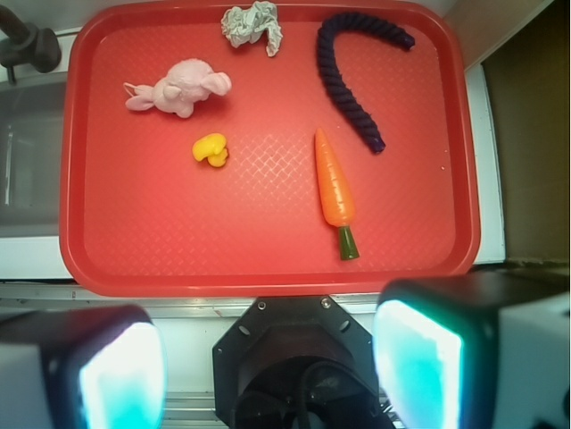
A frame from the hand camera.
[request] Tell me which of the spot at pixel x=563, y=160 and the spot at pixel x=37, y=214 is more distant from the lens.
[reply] the spot at pixel x=37, y=214
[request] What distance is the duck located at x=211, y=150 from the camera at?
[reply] 26.0 cm
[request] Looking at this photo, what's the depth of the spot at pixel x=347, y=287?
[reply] 27.2 cm
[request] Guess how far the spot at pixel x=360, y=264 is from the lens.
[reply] 28.3 cm
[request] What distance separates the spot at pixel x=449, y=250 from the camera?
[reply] 28.8 cm
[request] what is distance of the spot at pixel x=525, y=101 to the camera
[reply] 26.9 cm
